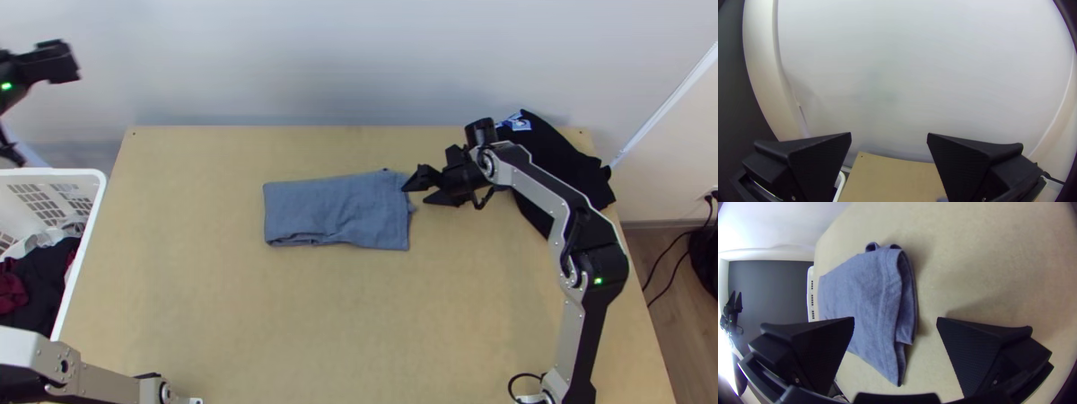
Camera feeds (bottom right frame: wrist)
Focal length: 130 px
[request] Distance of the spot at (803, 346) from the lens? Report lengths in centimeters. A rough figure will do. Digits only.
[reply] 4
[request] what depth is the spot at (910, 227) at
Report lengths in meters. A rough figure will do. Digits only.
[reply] 0.14
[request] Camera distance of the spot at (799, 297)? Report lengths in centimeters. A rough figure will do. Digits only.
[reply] 129
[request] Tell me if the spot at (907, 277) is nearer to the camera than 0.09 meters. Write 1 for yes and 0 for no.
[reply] 0
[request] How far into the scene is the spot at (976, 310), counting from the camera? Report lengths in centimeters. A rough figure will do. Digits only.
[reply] 9
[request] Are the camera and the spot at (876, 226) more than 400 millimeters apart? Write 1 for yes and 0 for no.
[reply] 0
